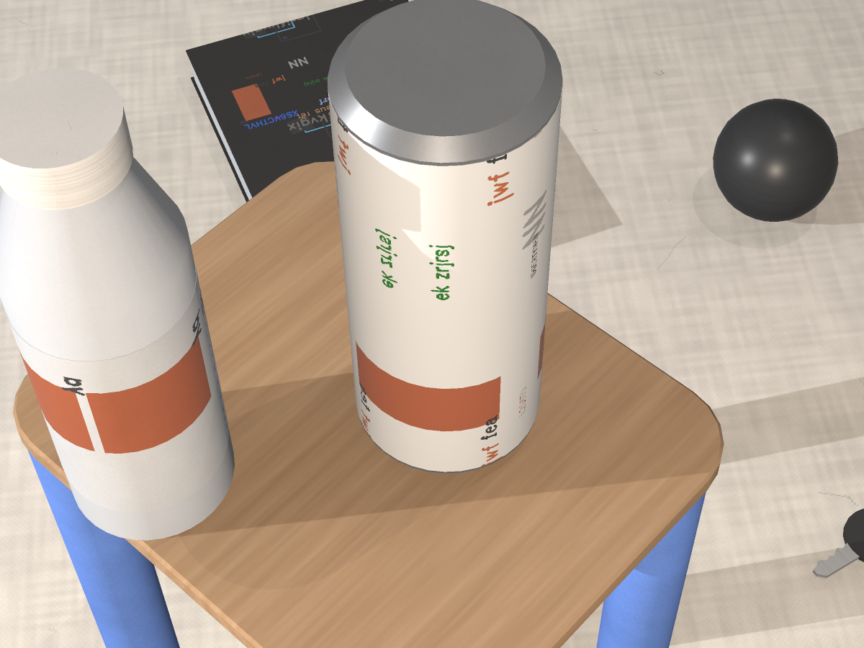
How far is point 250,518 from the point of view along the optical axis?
0.44 meters

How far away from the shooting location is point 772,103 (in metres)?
0.74

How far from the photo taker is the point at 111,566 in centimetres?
51.5

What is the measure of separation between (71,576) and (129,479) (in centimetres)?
26.4

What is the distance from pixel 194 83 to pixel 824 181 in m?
0.33

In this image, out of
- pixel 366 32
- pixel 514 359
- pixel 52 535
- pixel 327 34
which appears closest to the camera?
pixel 366 32

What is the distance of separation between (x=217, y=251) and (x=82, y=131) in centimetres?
16.4

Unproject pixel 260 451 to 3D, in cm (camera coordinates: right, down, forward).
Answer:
(-4.9, 3.6, 45.2)

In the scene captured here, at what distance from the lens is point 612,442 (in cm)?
45.2

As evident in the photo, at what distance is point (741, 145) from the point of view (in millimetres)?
732

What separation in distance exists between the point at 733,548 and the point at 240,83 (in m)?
0.34

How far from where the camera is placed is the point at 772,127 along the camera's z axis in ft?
2.38

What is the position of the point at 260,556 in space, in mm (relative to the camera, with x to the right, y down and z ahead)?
(-47, 63, 431)

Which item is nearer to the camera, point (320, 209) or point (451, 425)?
point (451, 425)

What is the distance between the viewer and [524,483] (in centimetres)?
44.4

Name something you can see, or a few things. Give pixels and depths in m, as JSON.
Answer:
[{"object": "can", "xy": [446, 225], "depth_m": 0.358}]

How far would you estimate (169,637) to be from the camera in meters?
0.57

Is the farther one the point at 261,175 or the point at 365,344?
the point at 261,175
